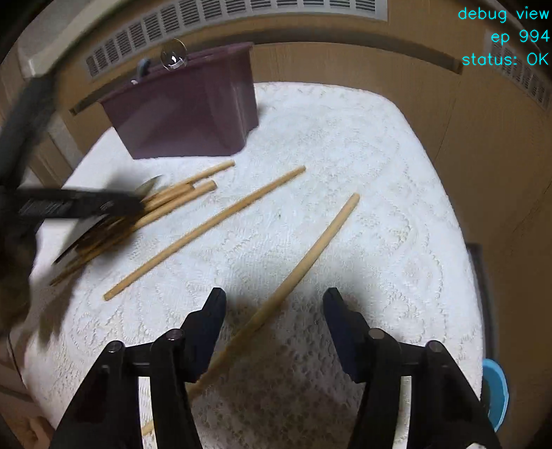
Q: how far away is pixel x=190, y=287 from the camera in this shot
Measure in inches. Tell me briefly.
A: Close to 5 inches.
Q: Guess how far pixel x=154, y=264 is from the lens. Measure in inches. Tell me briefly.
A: Around 6 inches.
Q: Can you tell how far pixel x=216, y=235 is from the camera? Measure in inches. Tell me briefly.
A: 6 inches, roughly.
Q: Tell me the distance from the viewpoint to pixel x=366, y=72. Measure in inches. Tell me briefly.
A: Roughly 10 inches.
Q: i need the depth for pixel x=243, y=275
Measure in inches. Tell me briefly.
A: Looks like 5 inches.
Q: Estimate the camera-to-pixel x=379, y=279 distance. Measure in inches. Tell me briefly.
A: Its depth is about 5 inches.
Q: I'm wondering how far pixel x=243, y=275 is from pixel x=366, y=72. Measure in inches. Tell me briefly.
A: 14 inches or so.
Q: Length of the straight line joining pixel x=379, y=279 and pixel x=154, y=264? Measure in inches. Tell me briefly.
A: ~6 inches
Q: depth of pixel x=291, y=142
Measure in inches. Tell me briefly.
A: 8 inches from the camera.
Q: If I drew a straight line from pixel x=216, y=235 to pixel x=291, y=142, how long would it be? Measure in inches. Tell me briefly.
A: ~5 inches
